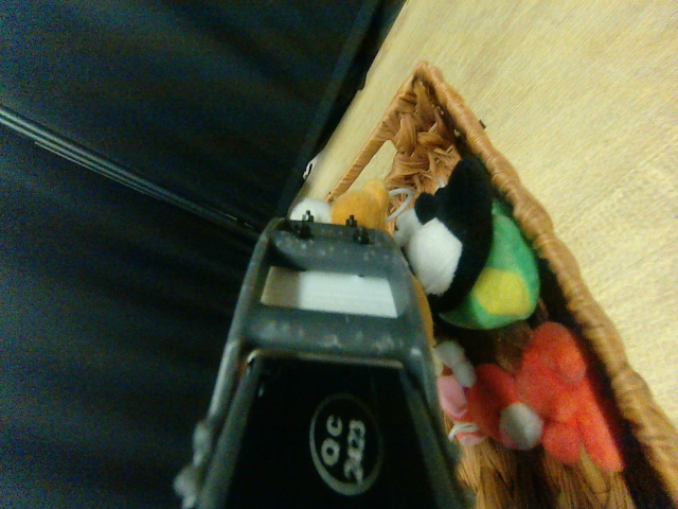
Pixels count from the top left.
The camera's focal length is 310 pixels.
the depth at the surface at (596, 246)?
Around 17.0 cm.
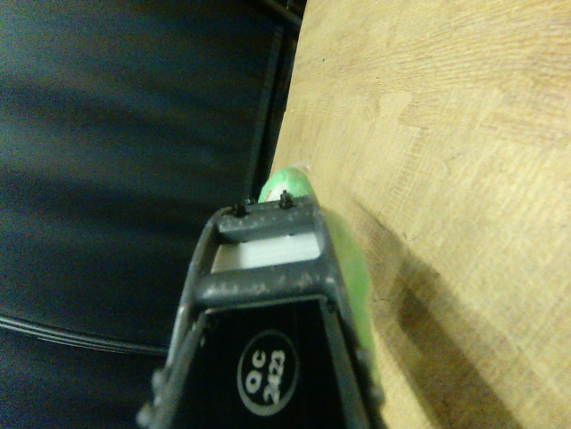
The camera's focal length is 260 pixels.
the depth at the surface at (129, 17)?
Around 46.6 cm.
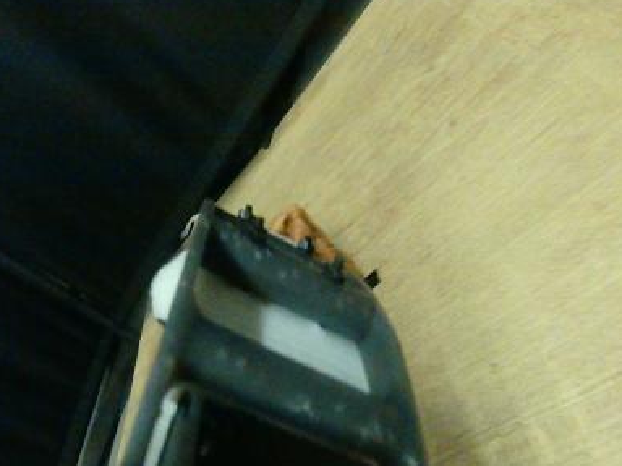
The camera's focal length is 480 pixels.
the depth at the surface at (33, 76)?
Around 43.7 cm.
